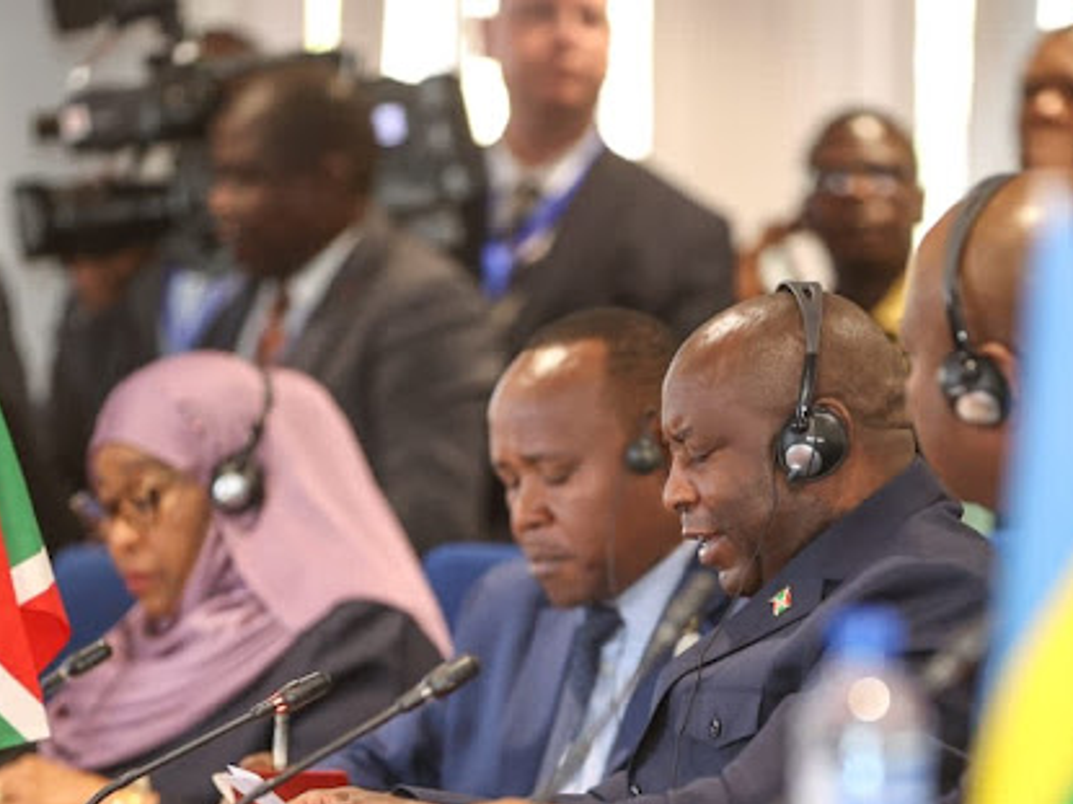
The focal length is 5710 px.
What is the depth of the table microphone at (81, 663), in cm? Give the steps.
Opposite edges: (41, 688), (110, 643)
Actual size across the view ≈ 9.7 cm
Size in pixels = √((110 − 41)² + (688 − 643)²) = 82 px
Depth = focal length × actual size ÷ size in pixels = 5710 × 9.7 ÷ 82 = 675.5 cm
